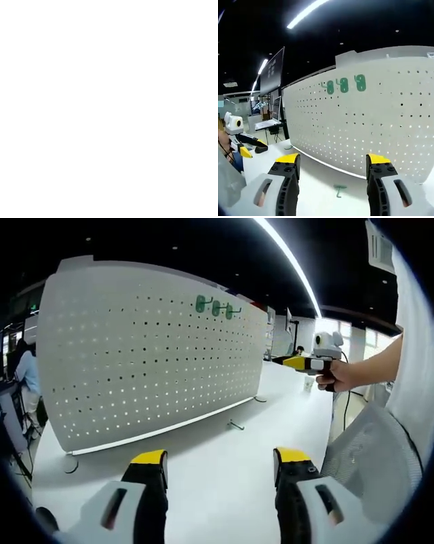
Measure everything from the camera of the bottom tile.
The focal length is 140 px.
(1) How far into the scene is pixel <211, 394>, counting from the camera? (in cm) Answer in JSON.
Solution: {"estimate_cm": 42.5}
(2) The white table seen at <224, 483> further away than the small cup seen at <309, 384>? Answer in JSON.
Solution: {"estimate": false}
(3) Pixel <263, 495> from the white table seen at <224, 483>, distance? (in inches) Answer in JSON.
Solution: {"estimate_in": 3.0}
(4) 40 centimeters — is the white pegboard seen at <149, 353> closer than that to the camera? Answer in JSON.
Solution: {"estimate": true}
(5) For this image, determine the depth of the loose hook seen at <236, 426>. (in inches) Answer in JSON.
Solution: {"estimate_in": 15.4}
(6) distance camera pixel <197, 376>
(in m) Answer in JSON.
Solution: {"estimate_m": 0.368}
